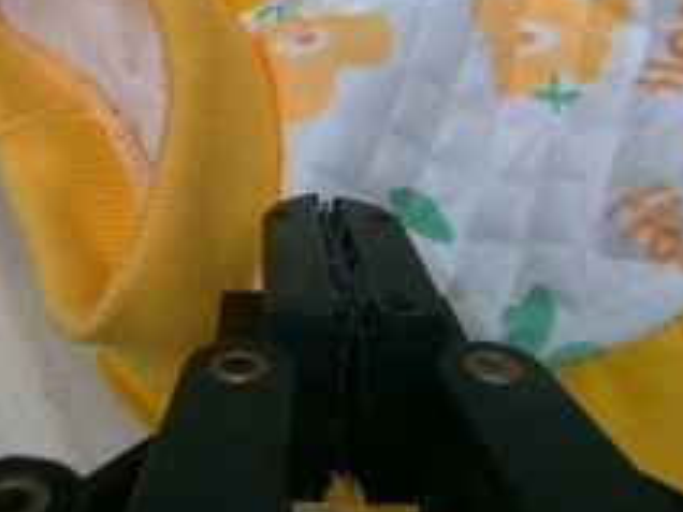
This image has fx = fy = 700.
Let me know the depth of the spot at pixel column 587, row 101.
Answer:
4.3 in.
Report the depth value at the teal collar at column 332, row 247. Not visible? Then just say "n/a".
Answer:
n/a
